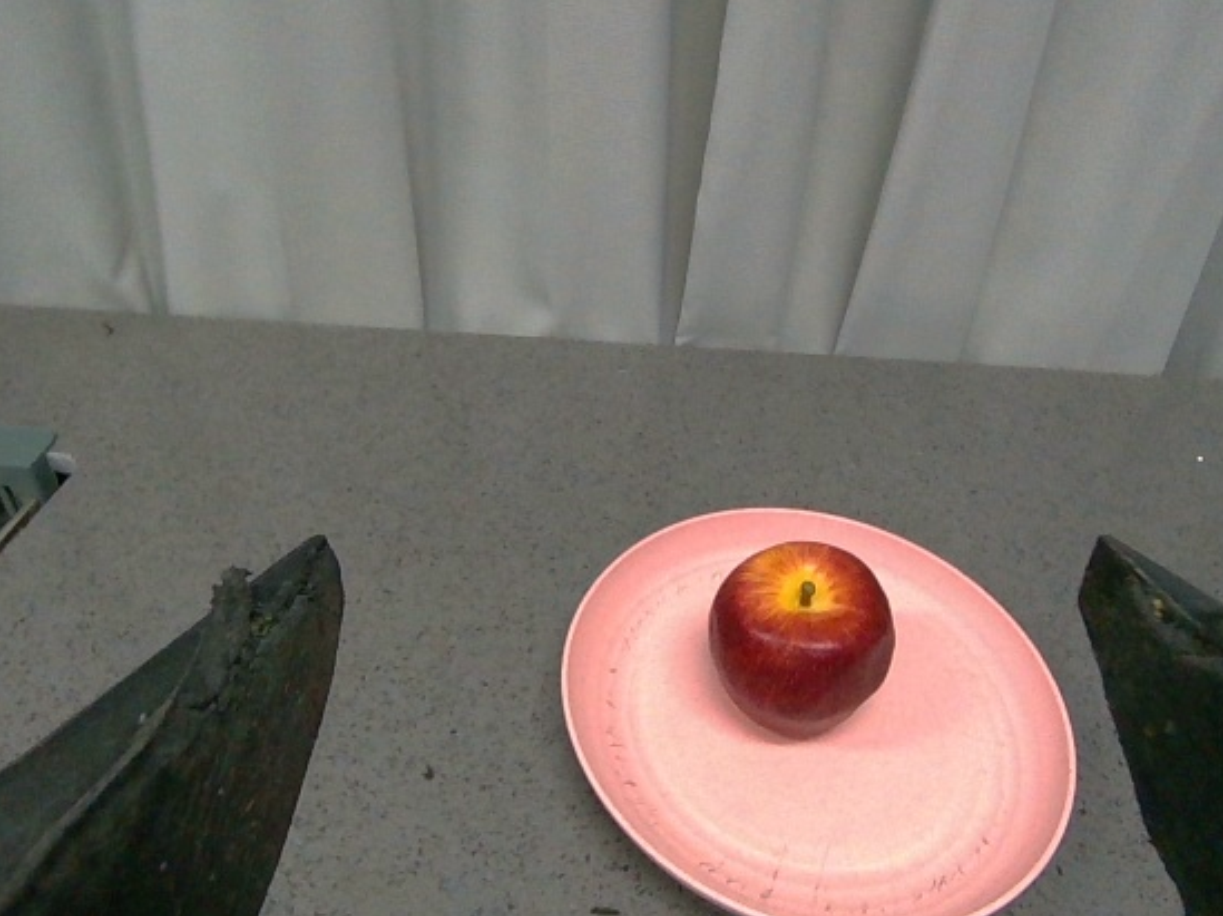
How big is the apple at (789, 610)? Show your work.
Physical span ≈ 7.8 cm
Edges: (760, 551), (843, 719)
Apparent span = √((843 − 760)² + (719 − 551)²) = 187 px
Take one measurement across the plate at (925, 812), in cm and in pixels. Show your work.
Physical span ≈ 22.2 cm
Edges: (566, 716), (1065, 716)
Apparent span = 1065 − 566 = 499 px
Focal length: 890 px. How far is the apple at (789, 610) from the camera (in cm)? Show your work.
Distance from the camera = focal length × physical span ÷ apparent span = 890 × 7.8 ÷ 187 = 37.1 cm
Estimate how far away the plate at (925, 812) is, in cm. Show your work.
Distance from the camera = focal length × physical span ÷ apparent span = 890 × 22.2 ÷ 499 = 39.6 cm
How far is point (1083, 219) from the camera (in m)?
0.636
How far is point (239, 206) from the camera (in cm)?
65.8
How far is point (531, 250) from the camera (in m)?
0.670
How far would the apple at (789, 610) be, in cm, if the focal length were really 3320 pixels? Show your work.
Distance from the camera = focal length × physical span ÷ apparent span = 3320 × 7.8 ÷ 187 = 138.5 cm
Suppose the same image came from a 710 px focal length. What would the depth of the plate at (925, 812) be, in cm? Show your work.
Distance from the camera = focal length × physical span ÷ apparent span = 710 × 22.2 ÷ 499 = 31.6 cm
